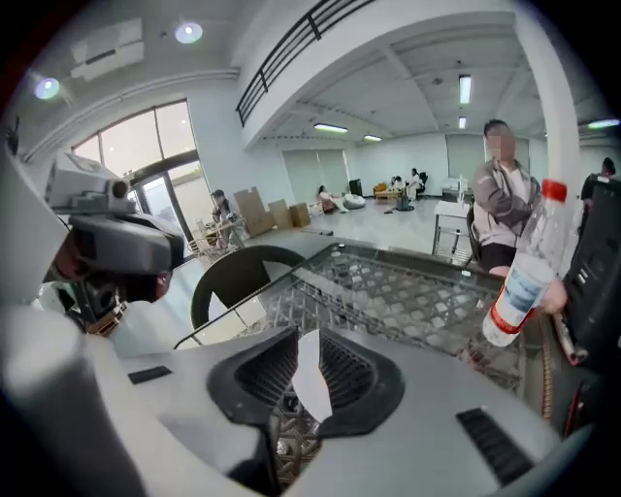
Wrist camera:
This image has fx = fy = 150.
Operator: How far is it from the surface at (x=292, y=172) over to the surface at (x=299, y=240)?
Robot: Approximately 2.40 m.
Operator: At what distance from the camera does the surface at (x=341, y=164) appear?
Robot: The camera is 4.83 m from the surface at (x=341, y=164).
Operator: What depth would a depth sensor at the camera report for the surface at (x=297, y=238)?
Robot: Maybe 2.85 m.
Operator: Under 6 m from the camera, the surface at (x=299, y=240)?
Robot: yes
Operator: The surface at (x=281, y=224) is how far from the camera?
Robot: The depth is 3.89 m.
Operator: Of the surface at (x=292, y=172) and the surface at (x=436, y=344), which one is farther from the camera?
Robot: the surface at (x=292, y=172)
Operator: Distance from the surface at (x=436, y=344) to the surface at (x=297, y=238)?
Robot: Best guess: 2.75 m.
